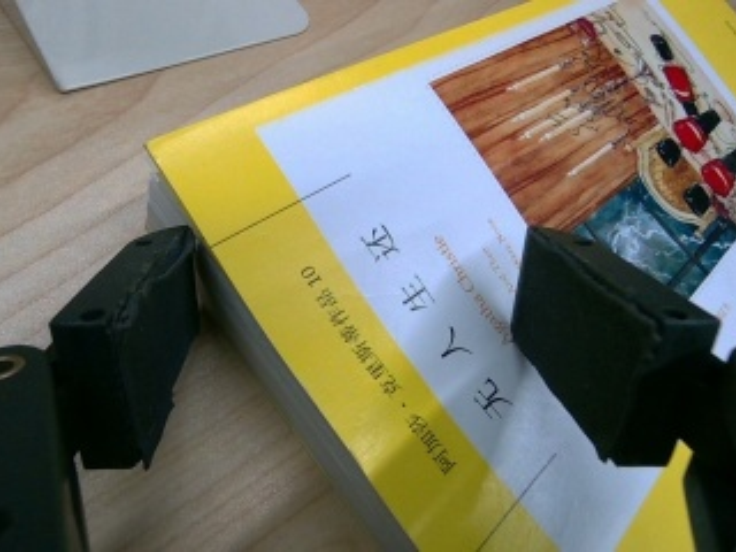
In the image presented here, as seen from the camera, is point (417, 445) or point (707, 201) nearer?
point (417, 445)

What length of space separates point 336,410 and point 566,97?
107 mm

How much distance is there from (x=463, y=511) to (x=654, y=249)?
88 millimetres

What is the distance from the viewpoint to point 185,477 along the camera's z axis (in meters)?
0.09

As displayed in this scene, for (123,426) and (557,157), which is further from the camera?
(557,157)

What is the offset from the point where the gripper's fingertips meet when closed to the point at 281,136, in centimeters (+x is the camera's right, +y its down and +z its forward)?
(-1.2, -2.3, -1.2)

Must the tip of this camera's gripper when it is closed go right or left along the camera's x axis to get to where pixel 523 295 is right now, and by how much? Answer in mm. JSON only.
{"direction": "right", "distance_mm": 33}

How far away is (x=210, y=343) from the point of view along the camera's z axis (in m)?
0.10

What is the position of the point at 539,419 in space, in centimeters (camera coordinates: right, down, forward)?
(3.0, 2.5, 9.1)

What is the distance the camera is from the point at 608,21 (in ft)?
0.52

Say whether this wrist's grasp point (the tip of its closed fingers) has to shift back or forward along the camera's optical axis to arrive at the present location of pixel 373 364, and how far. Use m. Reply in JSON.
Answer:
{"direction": "back", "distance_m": 0.020}

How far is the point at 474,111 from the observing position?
121 millimetres

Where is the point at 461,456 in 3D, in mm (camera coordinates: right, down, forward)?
(16, 31, 88)

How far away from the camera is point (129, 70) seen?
128mm

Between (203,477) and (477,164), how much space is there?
88 mm

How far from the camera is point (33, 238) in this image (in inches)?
3.91

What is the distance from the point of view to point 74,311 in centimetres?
6.2

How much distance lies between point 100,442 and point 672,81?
0.18 m

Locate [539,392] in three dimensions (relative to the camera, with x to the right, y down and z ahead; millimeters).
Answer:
(31, 21, 94)

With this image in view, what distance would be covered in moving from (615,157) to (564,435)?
0.272 feet

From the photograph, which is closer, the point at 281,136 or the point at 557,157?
the point at 281,136

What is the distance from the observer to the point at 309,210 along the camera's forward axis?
0.09 m

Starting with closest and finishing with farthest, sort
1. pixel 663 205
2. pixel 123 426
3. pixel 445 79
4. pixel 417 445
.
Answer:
pixel 123 426 → pixel 417 445 → pixel 445 79 → pixel 663 205

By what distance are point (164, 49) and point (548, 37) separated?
0.11m

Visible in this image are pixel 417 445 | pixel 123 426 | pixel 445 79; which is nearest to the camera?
pixel 123 426

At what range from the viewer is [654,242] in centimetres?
13.5

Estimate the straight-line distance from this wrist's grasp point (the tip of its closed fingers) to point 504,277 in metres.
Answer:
0.03
